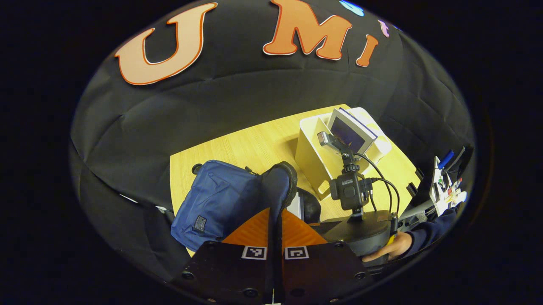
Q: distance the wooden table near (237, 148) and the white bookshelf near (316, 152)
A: roughly 340 millimeters
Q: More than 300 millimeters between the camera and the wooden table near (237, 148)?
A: Yep.
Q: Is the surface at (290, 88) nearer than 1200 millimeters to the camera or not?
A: Yep.
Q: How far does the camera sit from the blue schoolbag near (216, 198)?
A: Maybe 335 millimeters.
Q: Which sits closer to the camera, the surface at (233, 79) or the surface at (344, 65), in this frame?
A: The closer one is the surface at (233, 79).
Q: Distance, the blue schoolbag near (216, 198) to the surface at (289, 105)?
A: About 547 millimeters apart.
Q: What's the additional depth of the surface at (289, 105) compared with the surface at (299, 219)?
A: 497 millimeters.
